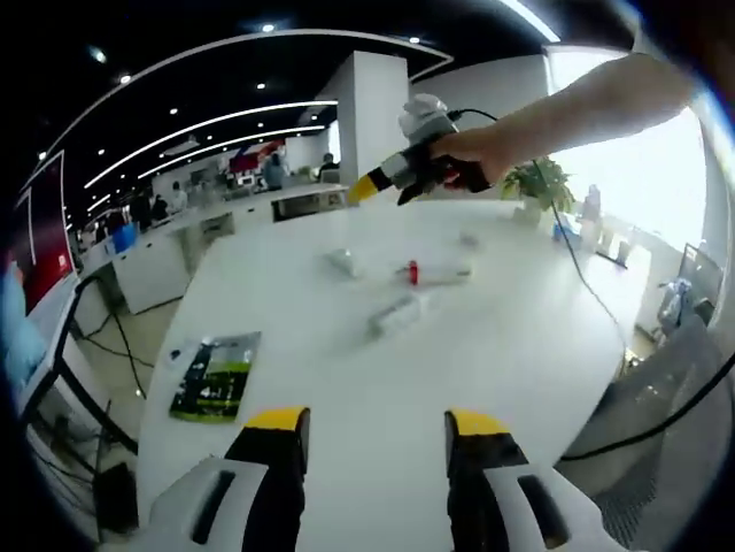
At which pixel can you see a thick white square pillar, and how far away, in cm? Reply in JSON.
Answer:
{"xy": [373, 114], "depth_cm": 211.4}

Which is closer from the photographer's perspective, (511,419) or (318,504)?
(318,504)

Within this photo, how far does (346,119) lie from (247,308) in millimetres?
2798

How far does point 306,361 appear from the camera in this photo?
0.950ft

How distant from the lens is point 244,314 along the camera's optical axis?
382 millimetres

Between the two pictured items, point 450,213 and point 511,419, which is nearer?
point 511,419

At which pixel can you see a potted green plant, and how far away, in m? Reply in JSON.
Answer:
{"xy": [539, 182], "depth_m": 0.787}

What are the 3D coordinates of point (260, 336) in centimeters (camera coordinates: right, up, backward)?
(-17.9, -5.4, -33.1)

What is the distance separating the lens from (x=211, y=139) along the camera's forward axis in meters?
3.706

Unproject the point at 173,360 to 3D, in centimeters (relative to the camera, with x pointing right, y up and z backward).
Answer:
(-32.9, -9.6, -27.7)

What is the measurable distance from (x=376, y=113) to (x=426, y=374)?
111.67 inches

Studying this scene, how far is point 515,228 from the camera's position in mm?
816

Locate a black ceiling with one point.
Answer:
(172, 81)

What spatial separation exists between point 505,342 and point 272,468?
12.52 inches

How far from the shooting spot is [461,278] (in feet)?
1.459

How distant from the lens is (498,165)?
0.228 metres

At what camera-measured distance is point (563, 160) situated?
1.557m

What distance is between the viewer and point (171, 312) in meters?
1.766

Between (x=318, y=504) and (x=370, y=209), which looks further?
(x=370, y=209)

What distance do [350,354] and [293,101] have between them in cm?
506.5
